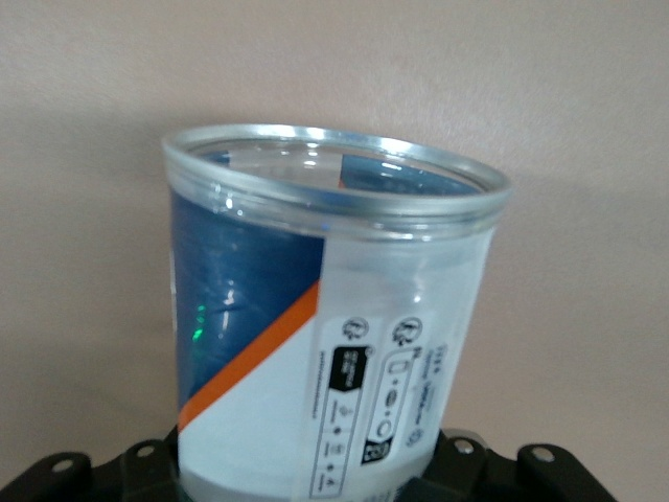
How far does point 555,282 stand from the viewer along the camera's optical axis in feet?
0.695

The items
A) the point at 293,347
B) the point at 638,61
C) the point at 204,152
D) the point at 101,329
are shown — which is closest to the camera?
the point at 293,347

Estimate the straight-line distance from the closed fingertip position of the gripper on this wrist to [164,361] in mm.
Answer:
112

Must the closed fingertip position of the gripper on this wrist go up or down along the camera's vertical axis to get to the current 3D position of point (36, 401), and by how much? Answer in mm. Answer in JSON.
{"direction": "down", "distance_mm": 30}

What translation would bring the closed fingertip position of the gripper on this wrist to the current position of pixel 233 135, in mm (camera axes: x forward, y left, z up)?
(16, 35, 112)

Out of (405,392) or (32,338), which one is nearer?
(405,392)

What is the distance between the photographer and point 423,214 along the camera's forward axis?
0.369 feet

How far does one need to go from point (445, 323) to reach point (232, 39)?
158 mm

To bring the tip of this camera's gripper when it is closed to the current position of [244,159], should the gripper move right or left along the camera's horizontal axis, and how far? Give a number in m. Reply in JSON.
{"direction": "left", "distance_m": 0.028}

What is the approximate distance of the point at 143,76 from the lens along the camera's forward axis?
0.628ft

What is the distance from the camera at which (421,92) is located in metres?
0.189

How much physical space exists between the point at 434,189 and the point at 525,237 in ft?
0.208

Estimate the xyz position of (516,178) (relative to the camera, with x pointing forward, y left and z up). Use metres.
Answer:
(0.198, -0.088, 0.037)

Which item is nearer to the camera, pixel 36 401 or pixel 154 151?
pixel 154 151

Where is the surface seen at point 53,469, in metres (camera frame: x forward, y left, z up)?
(0.101, 0.071, -0.054)

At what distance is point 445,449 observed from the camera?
0.108 meters

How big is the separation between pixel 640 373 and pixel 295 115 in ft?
0.768

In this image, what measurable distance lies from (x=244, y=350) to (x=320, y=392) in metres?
0.019

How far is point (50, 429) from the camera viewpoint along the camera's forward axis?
0.813ft

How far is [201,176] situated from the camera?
96 millimetres

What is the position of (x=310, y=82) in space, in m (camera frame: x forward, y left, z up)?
(0.190, 0.012, 0.080)

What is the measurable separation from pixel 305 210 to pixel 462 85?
13.5 centimetres

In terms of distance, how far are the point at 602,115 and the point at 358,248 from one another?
168 mm

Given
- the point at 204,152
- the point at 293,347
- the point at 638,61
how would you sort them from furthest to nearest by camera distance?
the point at 638,61, the point at 204,152, the point at 293,347

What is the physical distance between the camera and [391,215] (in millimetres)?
102

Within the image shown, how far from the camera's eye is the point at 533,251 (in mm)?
208
